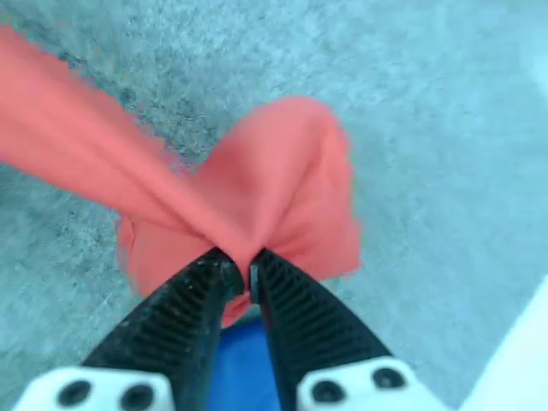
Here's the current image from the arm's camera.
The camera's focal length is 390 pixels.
ok so point column 178, row 139 and point column 458, row 229, which one is further away from the camera in this shot Answer: point column 458, row 229
Estimate depth: point column 412, row 206. Answer: roughly 375 mm
What distance separates point column 458, row 229 from point column 318, row 38? Answer: roughly 241 mm
